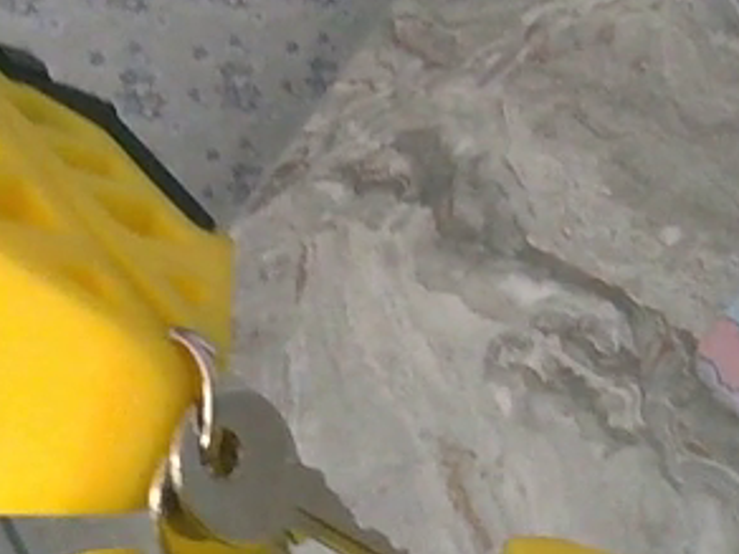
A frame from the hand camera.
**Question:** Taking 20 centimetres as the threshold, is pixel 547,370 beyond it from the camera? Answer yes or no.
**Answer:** Yes

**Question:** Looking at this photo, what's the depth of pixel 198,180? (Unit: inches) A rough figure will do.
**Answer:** About 32 inches

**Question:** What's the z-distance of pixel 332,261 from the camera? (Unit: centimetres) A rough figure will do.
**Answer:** About 66 centimetres

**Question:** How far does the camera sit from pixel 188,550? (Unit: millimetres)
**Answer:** About 86 millimetres

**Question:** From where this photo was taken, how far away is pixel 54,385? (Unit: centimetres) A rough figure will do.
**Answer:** About 9 centimetres

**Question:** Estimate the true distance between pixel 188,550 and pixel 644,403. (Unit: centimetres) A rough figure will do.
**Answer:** About 40 centimetres

